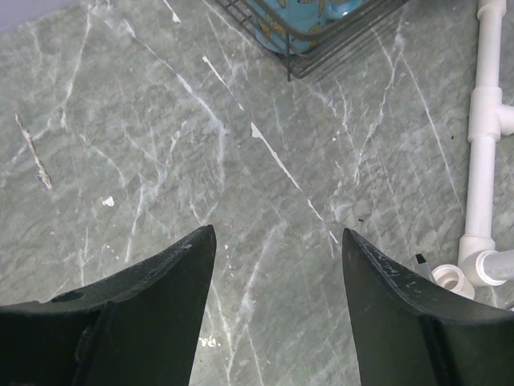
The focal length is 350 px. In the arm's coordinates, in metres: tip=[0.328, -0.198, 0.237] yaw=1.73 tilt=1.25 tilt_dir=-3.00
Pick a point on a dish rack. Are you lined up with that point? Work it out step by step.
Dish rack: at (346, 36)
Spot straight below the gripper: (272, 288)
Offset right in the picture: about 0.088 m
Offset up in the picture: about 0.319 m
Picture right, in the arm's axes = (cos(yaw), sin(yaw)) = (cos(1.73), sin(1.73)) = (-0.159, 0.987)
Picture up, in the arm's axes = (-sin(yaw), cos(yaw)) = (-0.987, -0.159)
Move = offset right * picture right + offset up * picture up = 0.088 * (-0.159, 0.987) + 0.319 * (-0.987, -0.159) = (-0.329, 0.036) m
Target = tip + move = (0.328, -0.198) + (-0.329, 0.036) = (-0.001, -0.162) m
Distance to move = sqrt((-0.329)^2 + 0.036^2) = 0.331 m
Lined up (within 0.02 m)? 0.331 >= 0.02, so no
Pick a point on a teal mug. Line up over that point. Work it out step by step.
Teal mug: at (308, 15)
Spot straight below the gripper: (272, 288)
Offset right in the picture: about 0.028 m
Offset up in the picture: about 0.264 m
Picture right, in the arm's axes = (cos(yaw), sin(yaw)) = (cos(1.73), sin(1.73)) = (-0.159, 0.987)
Picture up, in the arm's axes = (-sin(yaw), cos(yaw)) = (-0.987, -0.159)
Move = offset right * picture right + offset up * picture up = 0.028 * (-0.159, 0.987) + 0.264 * (-0.987, -0.159) = (-0.265, -0.014) m
Target = tip + move = (0.328, -0.198) + (-0.265, -0.014) = (0.063, -0.212) m
Distance to move = sqrt((-0.265)^2 + (-0.014)^2) = 0.265 m
Already lined up (within 0.02 m)? 0.265 >= 0.02, so no
